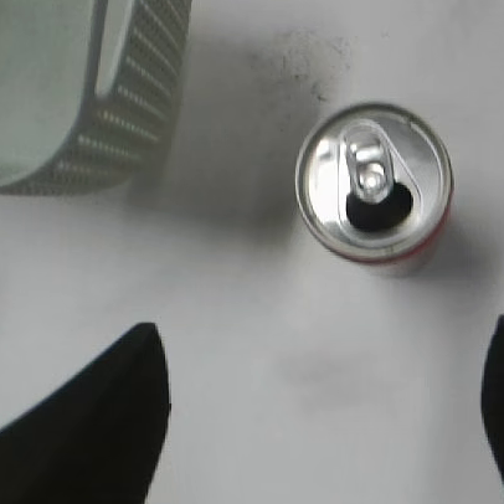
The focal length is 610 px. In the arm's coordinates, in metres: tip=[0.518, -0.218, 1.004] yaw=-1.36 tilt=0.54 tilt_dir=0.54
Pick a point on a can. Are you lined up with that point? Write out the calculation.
Can: pixel (373, 180)
Where the gripper would land: (394, 319)
Gap right in the picture: about 0.003 m
Gap up in the picture: about 0.052 m
Picture right, in the arm's axes = (cos(yaw), sin(yaw)) = (cos(-1.36), sin(-1.36)) = (0.209, -0.978)
Picture up, in the arm's axes = (-sin(yaw), cos(yaw)) = (0.978, 0.209)
Move = gap right * picture right + gap up * picture up = 0.003 * (0.209, -0.978) + 0.052 * (0.978, 0.209) = (0.051, 0.008) m
Goal = tip + move = (0.518, -0.218) + (0.051, 0.008) = (0.569, -0.210) m
Length of the move = sqrt(0.051^2 + 0.008^2) = 0.052 m
Lined up (within 0.02 m)? 0.052 >= 0.02, so no
